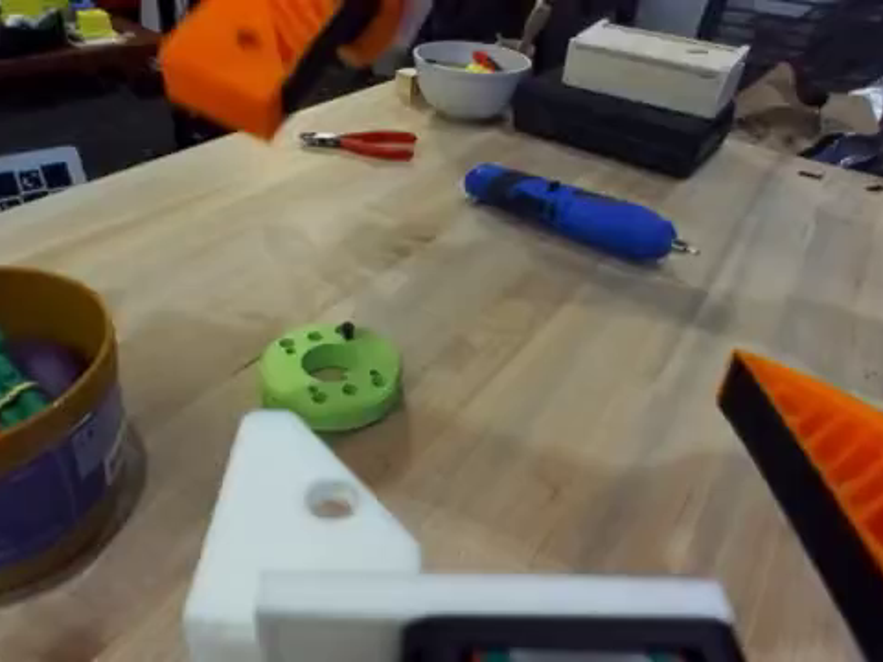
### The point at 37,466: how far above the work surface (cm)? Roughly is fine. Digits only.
8

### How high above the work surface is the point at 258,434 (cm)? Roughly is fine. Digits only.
20

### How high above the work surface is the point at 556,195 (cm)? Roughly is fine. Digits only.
4

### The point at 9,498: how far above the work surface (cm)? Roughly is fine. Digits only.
7

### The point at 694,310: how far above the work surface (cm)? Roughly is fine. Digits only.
0

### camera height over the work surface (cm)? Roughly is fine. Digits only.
28

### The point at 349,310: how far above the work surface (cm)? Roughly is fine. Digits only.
0

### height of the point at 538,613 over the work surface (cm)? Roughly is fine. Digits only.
21

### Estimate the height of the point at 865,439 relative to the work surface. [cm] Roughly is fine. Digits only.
19

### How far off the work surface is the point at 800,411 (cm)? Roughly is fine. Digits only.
19

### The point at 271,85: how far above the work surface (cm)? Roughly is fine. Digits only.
22

